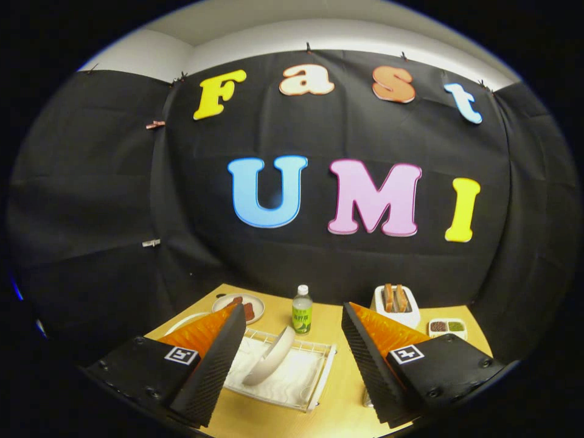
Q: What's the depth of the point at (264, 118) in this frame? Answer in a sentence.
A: From where the picture was taken, the point at (264, 118) is about 27.9 inches away.
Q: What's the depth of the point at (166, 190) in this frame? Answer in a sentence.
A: From where the picture was taken, the point at (166, 190) is about 32.9 inches away.
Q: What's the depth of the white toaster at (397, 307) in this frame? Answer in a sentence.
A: From where the picture was taken, the white toaster at (397, 307) is about 17.5 inches away.
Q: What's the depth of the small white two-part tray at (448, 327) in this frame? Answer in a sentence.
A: From where the picture was taken, the small white two-part tray at (448, 327) is about 16.4 inches away.
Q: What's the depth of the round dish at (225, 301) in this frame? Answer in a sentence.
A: From where the picture was taken, the round dish at (225, 301) is about 26.8 inches away.
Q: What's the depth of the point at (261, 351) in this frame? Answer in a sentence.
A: From where the picture was taken, the point at (261, 351) is about 17.1 inches away.
